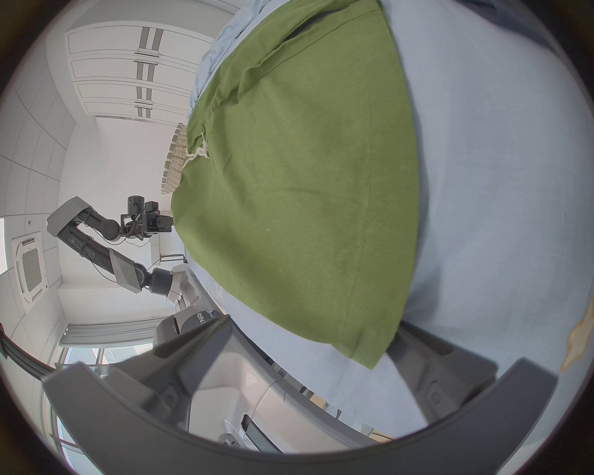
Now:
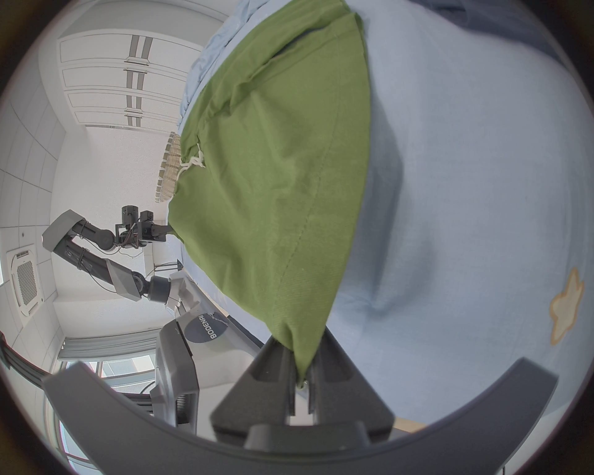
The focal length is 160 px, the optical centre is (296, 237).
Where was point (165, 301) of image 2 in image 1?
[166, 294]
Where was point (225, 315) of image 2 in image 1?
[224, 314]
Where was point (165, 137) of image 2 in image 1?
[173, 129]
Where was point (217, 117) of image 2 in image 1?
[223, 105]
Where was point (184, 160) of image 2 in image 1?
[190, 151]
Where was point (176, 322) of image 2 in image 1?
[174, 318]
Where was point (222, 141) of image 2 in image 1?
[228, 130]
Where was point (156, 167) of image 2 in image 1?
[163, 158]
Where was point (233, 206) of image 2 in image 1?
[235, 201]
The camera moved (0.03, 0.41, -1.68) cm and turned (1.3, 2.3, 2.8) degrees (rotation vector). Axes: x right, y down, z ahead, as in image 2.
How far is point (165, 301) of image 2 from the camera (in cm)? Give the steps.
Same point in image 1: (166, 294)
Lens distortion: too large to triangulate
Depth ≈ 38.9 cm
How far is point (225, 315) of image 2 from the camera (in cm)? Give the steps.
Same point in image 1: (224, 314)
Lens distortion: too large to triangulate
Depth ≈ 25.4 cm
